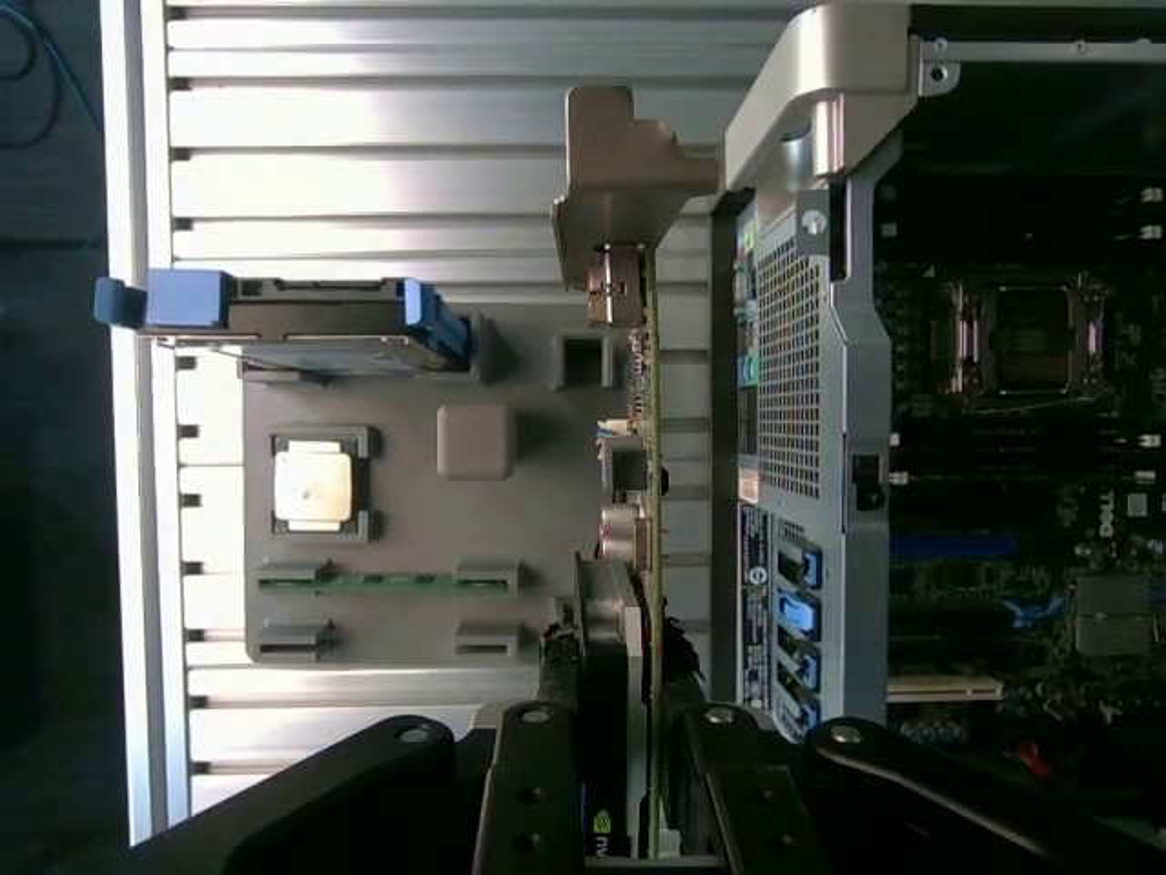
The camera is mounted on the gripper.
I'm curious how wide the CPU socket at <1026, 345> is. about 8.7 cm
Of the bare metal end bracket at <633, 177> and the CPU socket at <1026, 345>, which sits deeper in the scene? the CPU socket
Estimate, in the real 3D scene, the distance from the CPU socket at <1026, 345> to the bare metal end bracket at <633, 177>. about 37.0 cm
